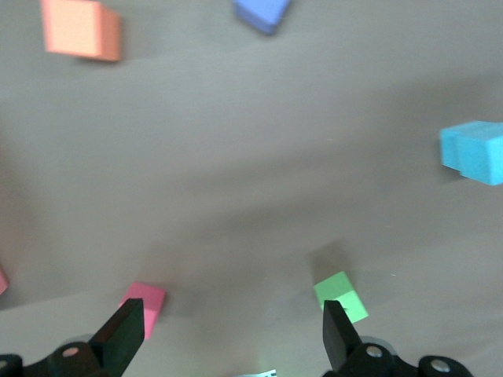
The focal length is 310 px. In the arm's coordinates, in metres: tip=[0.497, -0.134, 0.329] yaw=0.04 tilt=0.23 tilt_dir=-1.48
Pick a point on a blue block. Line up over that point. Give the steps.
Blue block: pixel (479, 145)
Going straight down, the gripper lands at: (243, 165)
Offset right in the image ≈ 0.308 m
Offset up in the image ≈ 0.038 m
Image right, in the arm's axes = (cos(yaw), sin(yaw)) = (cos(0.04), sin(0.04)) = (0.999, 0.040)
Image up, in the arm's axes = (-sin(yaw), cos(yaw)) = (-0.040, 0.999)
Move = offset right × image right + offset up × image up = 0.308 × (0.999, 0.040) + 0.038 × (-0.040, 0.999) = (0.306, 0.050) m
Goal = tip + move = (0.497, -0.134) + (0.306, 0.050) = (0.803, -0.084) m
Length of the move = √(0.306² + 0.050²) = 0.310 m
Already lined up (within 0.02 m)? 0.310 ≥ 0.02, so no
